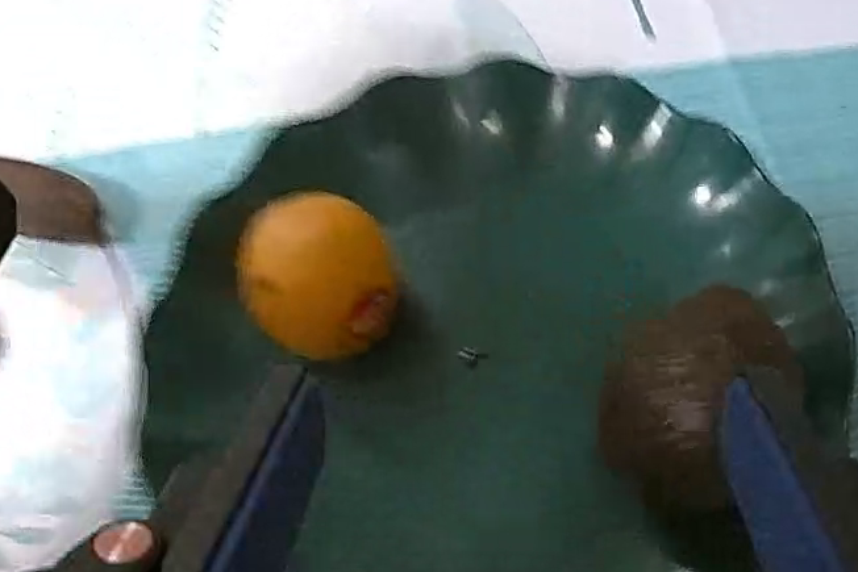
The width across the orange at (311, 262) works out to 5.2 centimetres.
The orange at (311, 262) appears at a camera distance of 24.4 centimetres.
